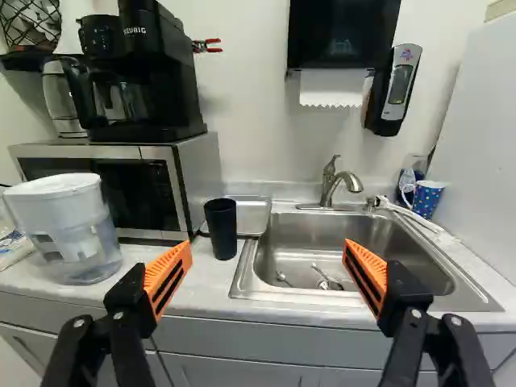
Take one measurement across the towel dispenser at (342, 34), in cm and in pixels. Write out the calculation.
True size: about 28.9 cm
Edge pixels: (289, 34), (393, 34)
Apparent size = 393 - 289 = 104 px
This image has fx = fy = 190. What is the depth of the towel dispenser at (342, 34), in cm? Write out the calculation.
Depth = focal length * true size / apparent size = 190 * 28.9 / 104 = 52.8 cm
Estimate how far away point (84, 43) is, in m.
0.47
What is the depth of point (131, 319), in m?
0.10
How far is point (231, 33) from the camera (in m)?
0.71
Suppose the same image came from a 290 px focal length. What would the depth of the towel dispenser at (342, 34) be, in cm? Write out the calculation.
Depth = focal length * true size / apparent size = 290 * 28.9 / 104 = 80.6 cm
